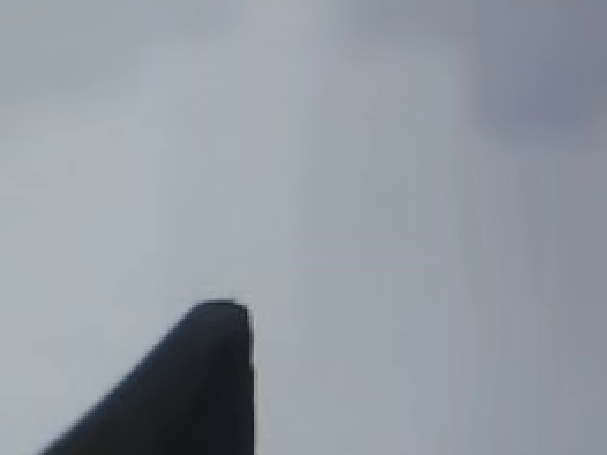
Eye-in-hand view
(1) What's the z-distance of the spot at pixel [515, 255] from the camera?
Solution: Approx. 24.0 cm
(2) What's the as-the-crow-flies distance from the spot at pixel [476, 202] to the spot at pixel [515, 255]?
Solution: Approx. 1.4 cm
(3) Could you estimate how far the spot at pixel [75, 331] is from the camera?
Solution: Approx. 24.1 cm
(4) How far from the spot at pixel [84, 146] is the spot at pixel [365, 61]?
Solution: Approx. 5.9 cm
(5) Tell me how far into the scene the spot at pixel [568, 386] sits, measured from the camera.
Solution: Approx. 24.5 cm
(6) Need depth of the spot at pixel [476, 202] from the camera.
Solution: Approx. 23.8 cm
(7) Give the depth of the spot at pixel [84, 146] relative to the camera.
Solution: Approx. 23.5 cm
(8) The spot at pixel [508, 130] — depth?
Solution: Approx. 23.5 cm
